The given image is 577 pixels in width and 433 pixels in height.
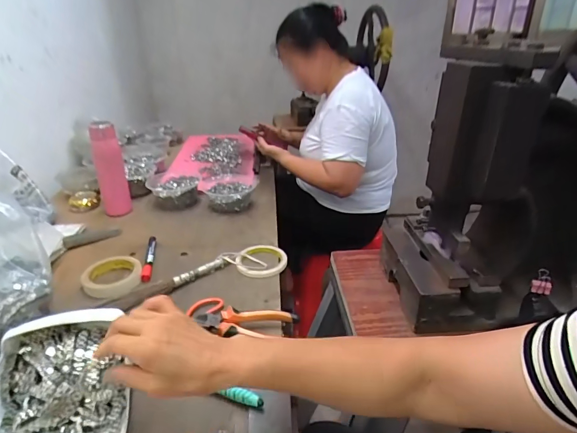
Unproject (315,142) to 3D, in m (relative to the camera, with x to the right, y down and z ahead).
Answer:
(0.084, -0.225, 1.126)

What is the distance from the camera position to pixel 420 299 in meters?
0.563

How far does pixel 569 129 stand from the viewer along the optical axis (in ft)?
1.618

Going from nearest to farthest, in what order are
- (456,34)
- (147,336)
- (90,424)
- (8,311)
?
(147,336), (90,424), (8,311), (456,34)

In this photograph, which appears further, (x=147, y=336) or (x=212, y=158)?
(x=212, y=158)

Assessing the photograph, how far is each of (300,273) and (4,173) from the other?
2.997ft

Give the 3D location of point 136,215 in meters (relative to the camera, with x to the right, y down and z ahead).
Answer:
(-0.364, -0.003, 0.885)

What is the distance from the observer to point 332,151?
3.374 feet

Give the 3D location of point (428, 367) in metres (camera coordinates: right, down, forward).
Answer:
(0.136, 0.147, 0.358)

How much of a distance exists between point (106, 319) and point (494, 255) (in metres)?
0.585

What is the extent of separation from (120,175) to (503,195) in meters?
0.801

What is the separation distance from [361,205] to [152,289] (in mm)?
752

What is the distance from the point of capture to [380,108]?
109.1 cm

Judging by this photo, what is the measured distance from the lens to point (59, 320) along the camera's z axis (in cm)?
45.1

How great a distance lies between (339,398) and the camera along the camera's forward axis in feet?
1.203

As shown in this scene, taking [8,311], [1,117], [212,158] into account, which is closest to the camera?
[8,311]

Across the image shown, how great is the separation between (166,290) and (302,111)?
45.37 inches

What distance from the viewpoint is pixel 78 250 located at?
748 millimetres

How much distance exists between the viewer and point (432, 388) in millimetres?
359

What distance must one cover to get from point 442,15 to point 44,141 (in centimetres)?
184.1

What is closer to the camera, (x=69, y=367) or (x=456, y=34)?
(x=69, y=367)

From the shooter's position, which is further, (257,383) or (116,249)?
(116,249)

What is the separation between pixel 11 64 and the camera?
919 mm
